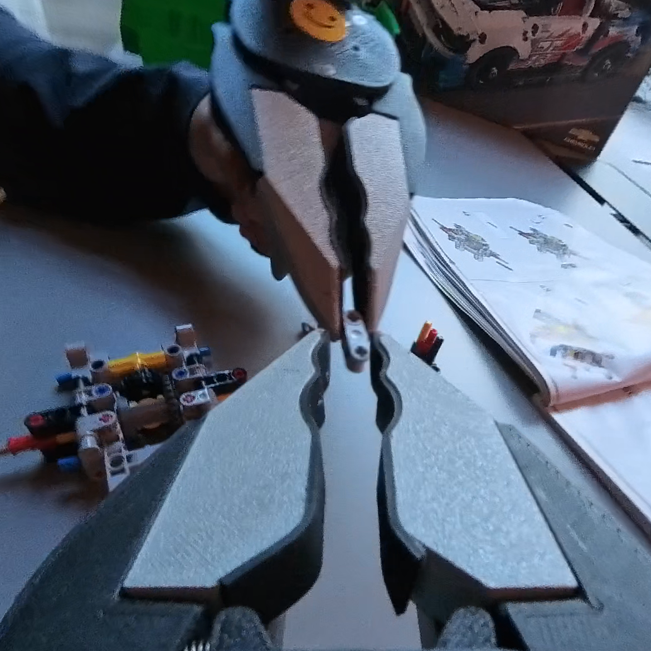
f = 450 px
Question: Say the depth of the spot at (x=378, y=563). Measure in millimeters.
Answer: 173 mm.

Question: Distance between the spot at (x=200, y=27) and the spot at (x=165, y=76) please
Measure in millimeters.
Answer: 300 mm.

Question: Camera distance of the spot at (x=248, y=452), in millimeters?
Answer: 86 mm.

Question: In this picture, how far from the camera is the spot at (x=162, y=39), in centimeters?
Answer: 54.2 cm.

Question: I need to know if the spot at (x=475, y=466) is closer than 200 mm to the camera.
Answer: Yep.

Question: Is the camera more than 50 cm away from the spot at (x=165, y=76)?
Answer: Nope.

